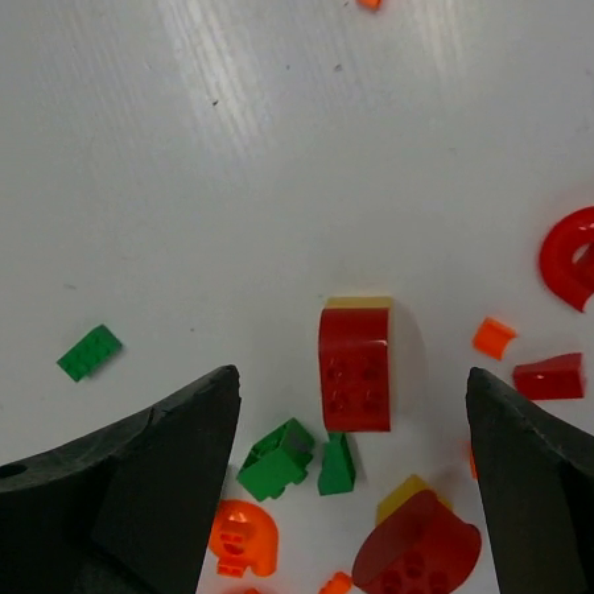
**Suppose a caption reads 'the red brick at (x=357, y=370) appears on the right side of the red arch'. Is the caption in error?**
Yes.

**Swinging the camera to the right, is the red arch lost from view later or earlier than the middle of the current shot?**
Later.

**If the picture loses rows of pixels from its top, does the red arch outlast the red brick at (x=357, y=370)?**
No.

